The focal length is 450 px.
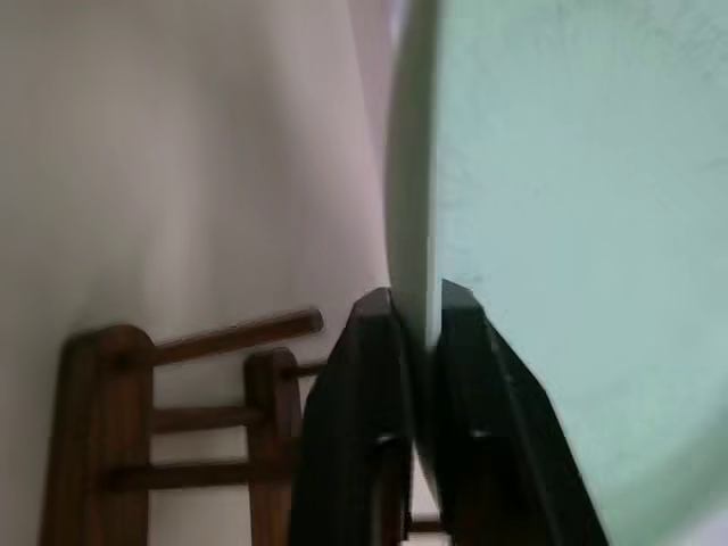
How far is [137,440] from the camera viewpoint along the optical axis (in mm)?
161

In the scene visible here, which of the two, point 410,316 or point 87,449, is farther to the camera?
point 87,449

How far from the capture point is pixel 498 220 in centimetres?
11.6

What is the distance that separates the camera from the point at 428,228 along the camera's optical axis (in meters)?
0.07

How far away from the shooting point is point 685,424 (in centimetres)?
16.3

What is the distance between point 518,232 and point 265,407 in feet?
0.54

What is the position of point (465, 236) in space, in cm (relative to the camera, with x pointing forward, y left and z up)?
(11.0, -2.6, 0.9)

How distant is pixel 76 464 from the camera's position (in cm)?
14.6

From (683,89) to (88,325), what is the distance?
0.22 meters

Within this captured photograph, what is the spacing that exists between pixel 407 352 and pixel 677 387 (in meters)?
0.14

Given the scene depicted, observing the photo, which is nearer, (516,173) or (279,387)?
(516,173)

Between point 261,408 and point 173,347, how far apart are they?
0.09 metres

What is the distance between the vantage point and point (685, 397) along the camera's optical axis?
0.529 feet

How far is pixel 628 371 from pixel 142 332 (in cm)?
17.4

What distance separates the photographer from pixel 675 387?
15.9cm

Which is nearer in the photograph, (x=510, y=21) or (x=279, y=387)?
(x=510, y=21)

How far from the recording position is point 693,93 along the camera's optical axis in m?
0.14

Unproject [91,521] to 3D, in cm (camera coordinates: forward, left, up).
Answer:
(14.2, 8.5, -7.9)

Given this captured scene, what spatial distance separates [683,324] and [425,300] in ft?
0.44

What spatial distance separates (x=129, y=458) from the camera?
157 mm

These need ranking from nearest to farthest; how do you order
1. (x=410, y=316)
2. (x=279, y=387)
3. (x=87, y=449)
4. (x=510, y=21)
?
(x=410, y=316) < (x=510, y=21) < (x=87, y=449) < (x=279, y=387)

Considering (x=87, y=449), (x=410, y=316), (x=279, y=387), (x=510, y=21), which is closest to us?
(x=410, y=316)

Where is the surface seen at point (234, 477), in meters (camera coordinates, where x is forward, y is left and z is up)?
(0.148, 0.041, -0.068)
